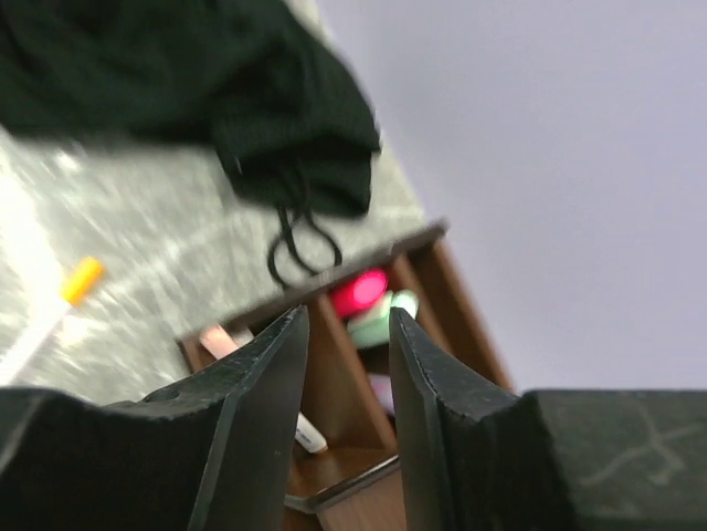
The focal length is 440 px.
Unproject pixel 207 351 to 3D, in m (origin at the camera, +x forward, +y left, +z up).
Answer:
(0.279, 0.100, -0.057)

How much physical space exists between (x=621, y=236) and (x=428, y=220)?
18.3 cm

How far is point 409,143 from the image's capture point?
448 mm

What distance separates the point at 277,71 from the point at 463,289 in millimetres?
215

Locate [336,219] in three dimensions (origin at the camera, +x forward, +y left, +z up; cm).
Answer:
(39.7, 2.3, 4.0)

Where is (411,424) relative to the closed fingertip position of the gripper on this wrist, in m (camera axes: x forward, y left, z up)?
(-0.059, -0.016, -0.015)

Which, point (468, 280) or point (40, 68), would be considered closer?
point (40, 68)

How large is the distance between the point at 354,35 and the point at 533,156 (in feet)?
0.77

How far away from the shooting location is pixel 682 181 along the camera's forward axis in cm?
29.3

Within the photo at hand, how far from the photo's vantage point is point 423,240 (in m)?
0.25

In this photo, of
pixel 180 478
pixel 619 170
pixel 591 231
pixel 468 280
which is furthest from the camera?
pixel 468 280

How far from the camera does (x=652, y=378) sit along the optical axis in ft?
1.15

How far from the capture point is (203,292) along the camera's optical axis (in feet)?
1.02

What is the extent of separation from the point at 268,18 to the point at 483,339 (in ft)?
1.03

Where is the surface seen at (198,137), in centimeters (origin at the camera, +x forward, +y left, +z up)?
(33.4, 12.6, 9.7)

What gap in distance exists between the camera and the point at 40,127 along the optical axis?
0.28 metres

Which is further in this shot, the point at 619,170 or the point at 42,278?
the point at 619,170

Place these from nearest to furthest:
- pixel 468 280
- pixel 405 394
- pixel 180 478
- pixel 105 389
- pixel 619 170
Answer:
1. pixel 180 478
2. pixel 405 394
3. pixel 105 389
4. pixel 619 170
5. pixel 468 280

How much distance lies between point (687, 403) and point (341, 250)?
0.36 m

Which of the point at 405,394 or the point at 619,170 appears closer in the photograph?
the point at 405,394

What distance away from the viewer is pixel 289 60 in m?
0.33

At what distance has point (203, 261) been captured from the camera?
0.32m

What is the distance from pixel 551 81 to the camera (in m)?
0.33

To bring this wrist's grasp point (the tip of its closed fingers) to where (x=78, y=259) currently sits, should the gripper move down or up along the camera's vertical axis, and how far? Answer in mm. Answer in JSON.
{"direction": "up", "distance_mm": 21}

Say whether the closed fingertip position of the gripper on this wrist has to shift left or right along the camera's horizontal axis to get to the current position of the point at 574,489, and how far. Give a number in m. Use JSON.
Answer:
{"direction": "right", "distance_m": 0.020}

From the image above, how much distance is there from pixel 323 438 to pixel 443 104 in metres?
0.31

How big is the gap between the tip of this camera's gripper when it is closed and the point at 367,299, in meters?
0.09
